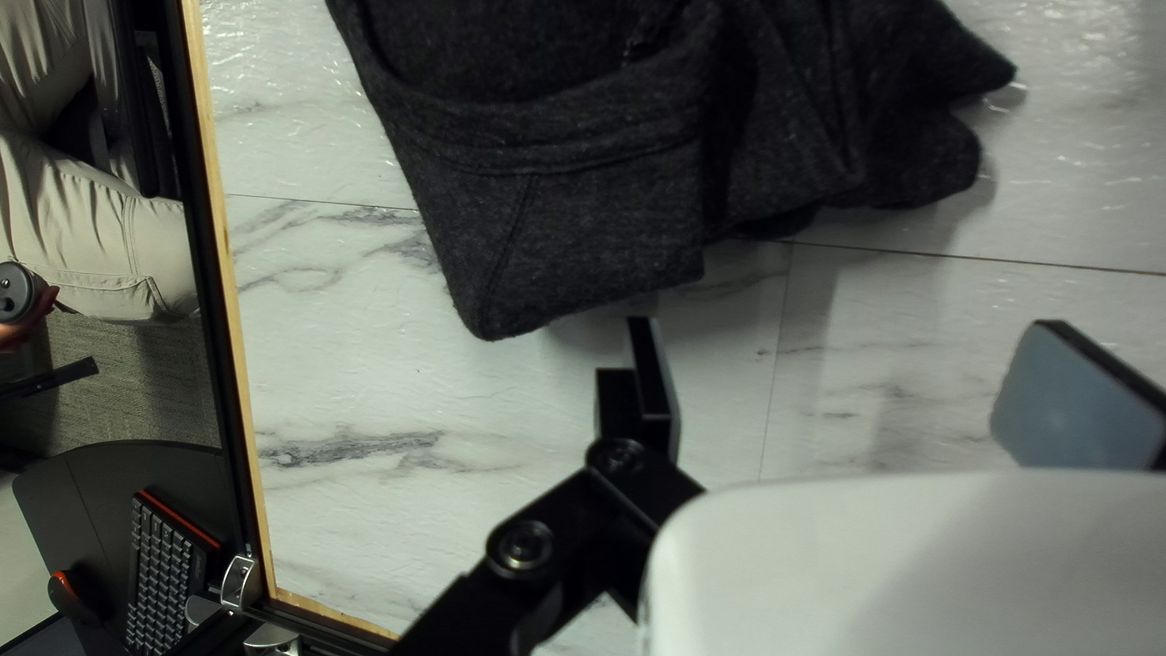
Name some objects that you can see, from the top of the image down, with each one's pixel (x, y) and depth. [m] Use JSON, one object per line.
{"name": "dark gray cloth garment", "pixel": [557, 158], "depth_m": 0.201}
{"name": "black keyboard", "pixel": [171, 559], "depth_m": 0.788}
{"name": "metal clamp", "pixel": [241, 584], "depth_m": 0.461}
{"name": "metal clamp", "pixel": [198, 609], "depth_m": 0.452}

